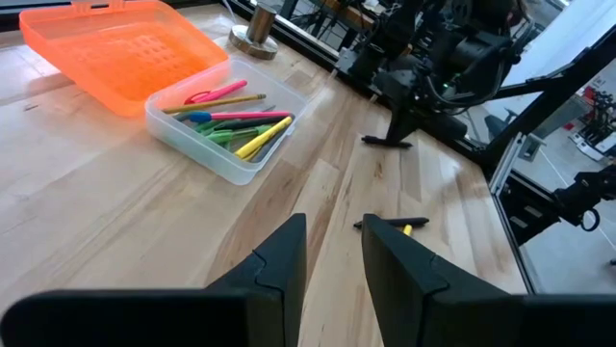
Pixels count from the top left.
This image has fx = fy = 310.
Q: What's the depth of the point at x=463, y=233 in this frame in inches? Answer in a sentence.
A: By my estimate, the point at x=463, y=233 is 19.0 inches from the camera.
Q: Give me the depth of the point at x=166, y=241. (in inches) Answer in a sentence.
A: Looking through the camera, the point at x=166, y=241 is about 9.9 inches away.
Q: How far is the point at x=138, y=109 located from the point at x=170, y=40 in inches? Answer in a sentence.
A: The real-world distance between the point at x=138, y=109 and the point at x=170, y=40 is approximately 7.5 inches.
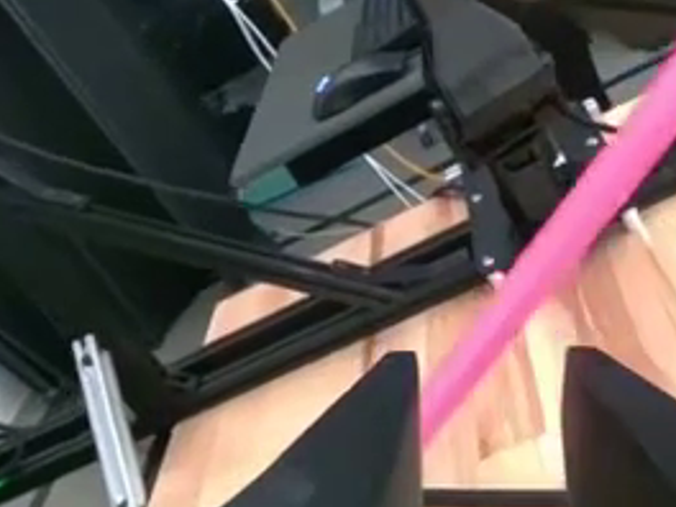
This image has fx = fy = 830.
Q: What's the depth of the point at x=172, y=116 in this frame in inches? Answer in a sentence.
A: By my estimate, the point at x=172, y=116 is 136.0 inches from the camera.
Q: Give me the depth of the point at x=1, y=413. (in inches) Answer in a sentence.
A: Looking through the camera, the point at x=1, y=413 is about 138.9 inches away.
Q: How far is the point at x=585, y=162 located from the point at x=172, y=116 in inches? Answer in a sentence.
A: The real-world distance between the point at x=585, y=162 and the point at x=172, y=116 is approximately 118.6 inches.
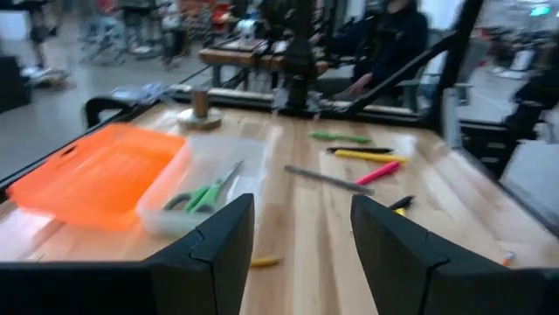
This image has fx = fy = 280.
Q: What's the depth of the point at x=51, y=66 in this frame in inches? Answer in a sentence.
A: By my estimate, the point at x=51, y=66 is 148.8 inches from the camera.
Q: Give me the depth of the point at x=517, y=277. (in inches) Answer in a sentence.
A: Looking through the camera, the point at x=517, y=277 is about 1.6 inches away.
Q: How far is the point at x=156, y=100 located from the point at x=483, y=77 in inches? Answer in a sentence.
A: The real-world distance between the point at x=156, y=100 and the point at x=483, y=77 is approximately 214.5 inches.
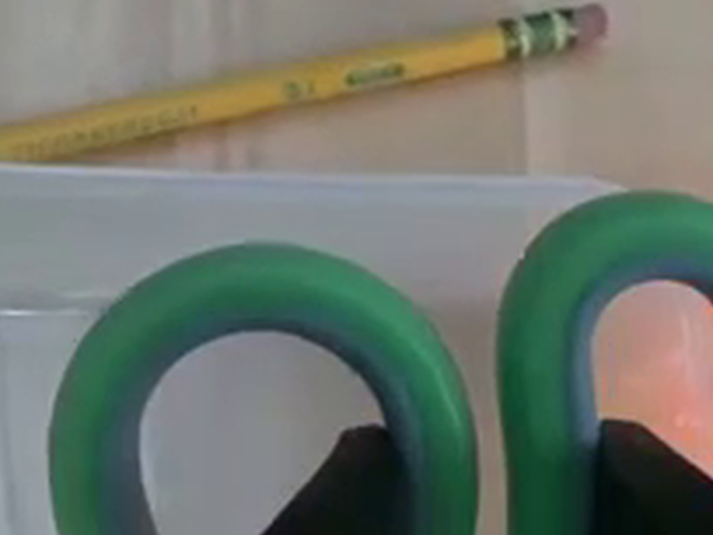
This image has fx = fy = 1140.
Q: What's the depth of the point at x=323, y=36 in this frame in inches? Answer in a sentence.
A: By my estimate, the point at x=323, y=36 is 8.0 inches from the camera.
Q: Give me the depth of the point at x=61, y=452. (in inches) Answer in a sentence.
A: Looking through the camera, the point at x=61, y=452 is about 4.0 inches away.
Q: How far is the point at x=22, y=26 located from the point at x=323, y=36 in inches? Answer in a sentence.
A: The real-world distance between the point at x=22, y=26 and the point at x=323, y=36 is approximately 2.1 inches.
